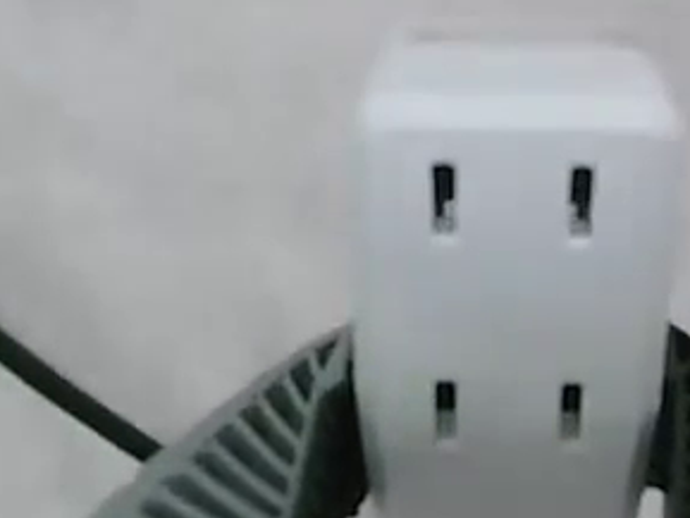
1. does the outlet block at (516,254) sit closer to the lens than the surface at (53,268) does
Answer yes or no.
Yes
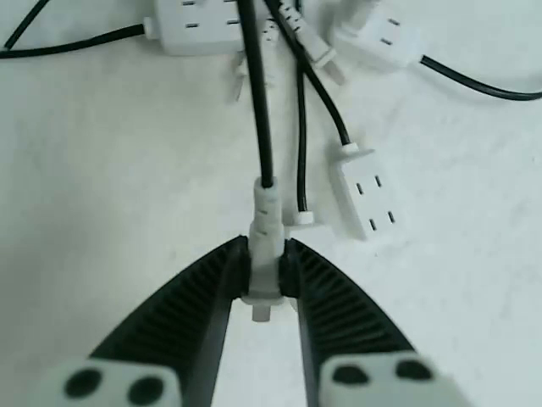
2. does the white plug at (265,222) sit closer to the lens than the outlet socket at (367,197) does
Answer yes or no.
Yes
